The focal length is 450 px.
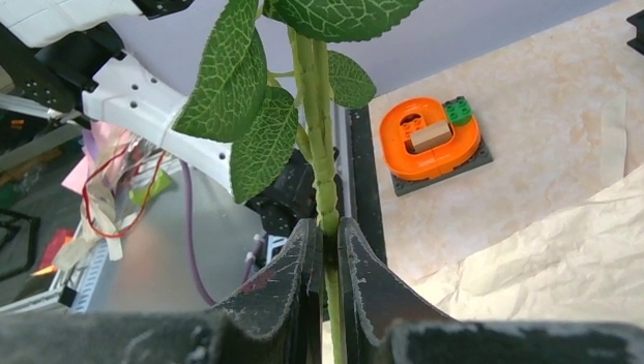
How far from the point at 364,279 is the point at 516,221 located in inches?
17.23

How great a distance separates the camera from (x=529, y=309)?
409 mm

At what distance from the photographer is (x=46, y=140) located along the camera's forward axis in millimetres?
2626

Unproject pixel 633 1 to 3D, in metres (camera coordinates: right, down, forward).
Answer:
(0.432, -0.251, 0.588)

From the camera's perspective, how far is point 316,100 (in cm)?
11.3

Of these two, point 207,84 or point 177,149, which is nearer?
point 207,84

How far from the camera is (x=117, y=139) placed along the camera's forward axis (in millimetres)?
1012

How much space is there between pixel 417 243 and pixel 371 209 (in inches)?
3.58

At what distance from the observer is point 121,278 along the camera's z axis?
749 millimetres

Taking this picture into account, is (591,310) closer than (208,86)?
No

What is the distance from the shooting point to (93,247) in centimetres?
84.5

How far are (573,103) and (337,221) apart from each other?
51.7cm

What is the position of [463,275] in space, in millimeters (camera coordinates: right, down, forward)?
(145, 96, 456)

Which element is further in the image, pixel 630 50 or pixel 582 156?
pixel 630 50

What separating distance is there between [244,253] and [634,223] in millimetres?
474

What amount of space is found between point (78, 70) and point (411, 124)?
39.7 centimetres

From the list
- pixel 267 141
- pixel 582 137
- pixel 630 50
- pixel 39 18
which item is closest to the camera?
pixel 267 141

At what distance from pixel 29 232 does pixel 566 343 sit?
3343 mm

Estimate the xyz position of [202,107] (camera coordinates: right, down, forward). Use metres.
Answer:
(-0.027, -0.017, 0.102)

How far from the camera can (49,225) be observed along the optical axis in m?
2.75

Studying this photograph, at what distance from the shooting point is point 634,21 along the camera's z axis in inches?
20.32

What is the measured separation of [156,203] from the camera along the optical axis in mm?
839

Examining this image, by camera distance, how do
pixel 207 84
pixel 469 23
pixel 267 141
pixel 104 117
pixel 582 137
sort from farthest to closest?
pixel 469 23 → pixel 582 137 → pixel 104 117 → pixel 267 141 → pixel 207 84
